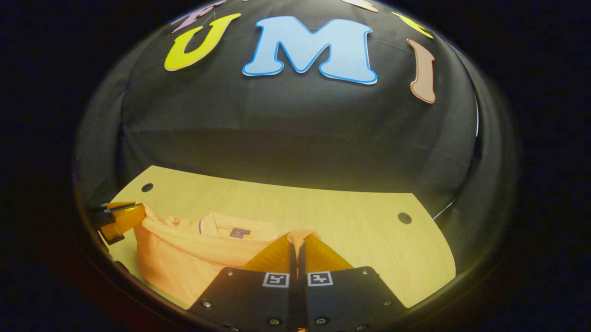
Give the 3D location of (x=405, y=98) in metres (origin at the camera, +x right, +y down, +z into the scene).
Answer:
(0.326, -0.240, 0.298)

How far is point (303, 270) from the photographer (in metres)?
0.076

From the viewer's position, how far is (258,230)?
0.989 feet

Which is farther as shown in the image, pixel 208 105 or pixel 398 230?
pixel 208 105

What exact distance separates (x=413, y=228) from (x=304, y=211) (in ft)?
1.141

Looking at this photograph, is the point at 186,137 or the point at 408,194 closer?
the point at 186,137

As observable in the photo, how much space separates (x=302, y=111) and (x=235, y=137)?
0.204m

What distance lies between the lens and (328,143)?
394mm

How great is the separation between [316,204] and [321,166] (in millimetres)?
128

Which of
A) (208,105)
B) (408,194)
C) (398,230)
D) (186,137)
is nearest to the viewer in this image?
(398,230)

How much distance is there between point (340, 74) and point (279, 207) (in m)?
0.430

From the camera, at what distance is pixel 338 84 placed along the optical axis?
307mm

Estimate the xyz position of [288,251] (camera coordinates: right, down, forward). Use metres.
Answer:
(-0.006, 0.076, 0.104)

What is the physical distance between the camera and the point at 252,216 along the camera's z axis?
34.0cm

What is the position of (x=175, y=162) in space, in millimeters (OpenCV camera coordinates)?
(-469, -34, 435)

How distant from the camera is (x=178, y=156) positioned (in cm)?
42.1

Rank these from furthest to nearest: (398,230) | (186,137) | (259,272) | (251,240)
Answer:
(186,137) > (398,230) > (251,240) > (259,272)

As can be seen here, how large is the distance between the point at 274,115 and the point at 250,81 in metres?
0.132

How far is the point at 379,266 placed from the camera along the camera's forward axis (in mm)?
219

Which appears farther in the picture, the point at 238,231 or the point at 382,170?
the point at 382,170

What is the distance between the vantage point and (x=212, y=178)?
449 mm

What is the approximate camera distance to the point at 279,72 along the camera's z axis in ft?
0.984

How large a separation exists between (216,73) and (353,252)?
2.091 feet
